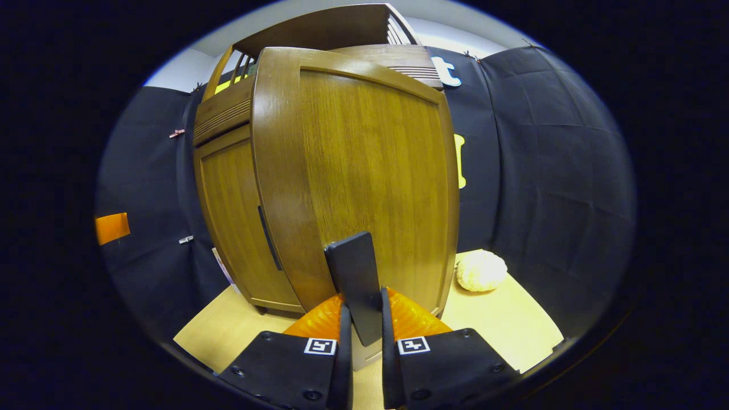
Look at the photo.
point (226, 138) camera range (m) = 0.242
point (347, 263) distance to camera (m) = 0.120
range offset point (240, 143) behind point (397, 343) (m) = 0.185
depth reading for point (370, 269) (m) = 0.133
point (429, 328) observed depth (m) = 0.076
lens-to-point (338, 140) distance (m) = 0.126
